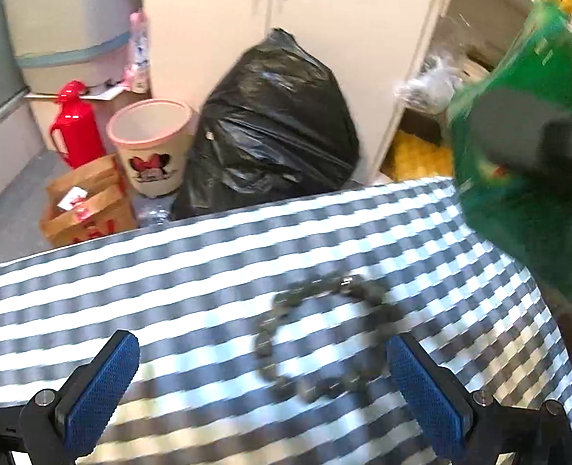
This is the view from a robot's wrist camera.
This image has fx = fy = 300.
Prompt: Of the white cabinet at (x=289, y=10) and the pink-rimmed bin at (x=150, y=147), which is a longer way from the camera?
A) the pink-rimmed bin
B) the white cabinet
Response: A) the pink-rimmed bin

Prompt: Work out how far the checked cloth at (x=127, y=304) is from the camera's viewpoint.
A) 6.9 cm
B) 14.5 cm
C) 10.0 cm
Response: B) 14.5 cm

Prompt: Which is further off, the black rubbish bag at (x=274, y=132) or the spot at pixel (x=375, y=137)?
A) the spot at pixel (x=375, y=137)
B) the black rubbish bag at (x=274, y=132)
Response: A) the spot at pixel (x=375, y=137)

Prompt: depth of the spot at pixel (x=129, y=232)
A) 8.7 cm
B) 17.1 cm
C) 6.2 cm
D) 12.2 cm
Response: B) 17.1 cm

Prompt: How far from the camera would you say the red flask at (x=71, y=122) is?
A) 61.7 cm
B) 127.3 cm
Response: A) 61.7 cm

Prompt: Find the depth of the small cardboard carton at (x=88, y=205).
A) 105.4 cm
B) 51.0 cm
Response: B) 51.0 cm

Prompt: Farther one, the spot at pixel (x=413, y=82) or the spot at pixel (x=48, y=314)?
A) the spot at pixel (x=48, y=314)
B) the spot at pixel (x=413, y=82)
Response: B) the spot at pixel (x=413, y=82)

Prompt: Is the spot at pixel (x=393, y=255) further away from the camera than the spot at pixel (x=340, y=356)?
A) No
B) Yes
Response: B) Yes

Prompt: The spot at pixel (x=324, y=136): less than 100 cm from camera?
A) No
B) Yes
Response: B) Yes

